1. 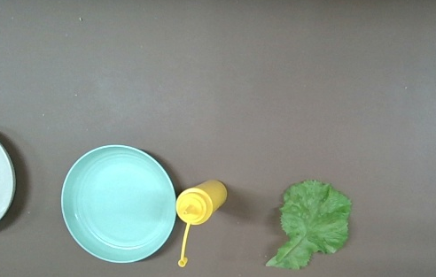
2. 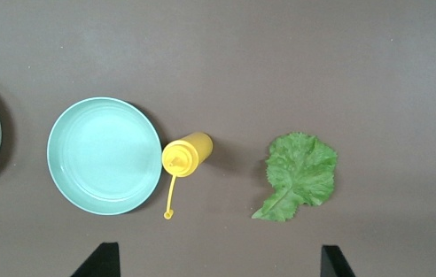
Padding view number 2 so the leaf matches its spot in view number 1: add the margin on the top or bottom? top
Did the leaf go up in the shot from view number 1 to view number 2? yes
